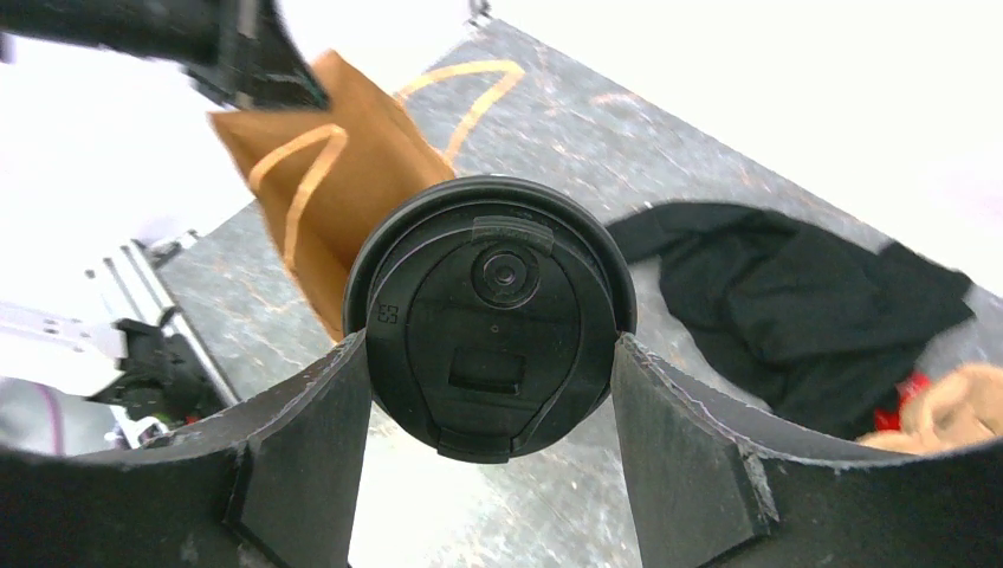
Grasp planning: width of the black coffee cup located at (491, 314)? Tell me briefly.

About 0.08 meters.

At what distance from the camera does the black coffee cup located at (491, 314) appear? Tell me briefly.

Roughly 0.14 meters from the viewpoint.

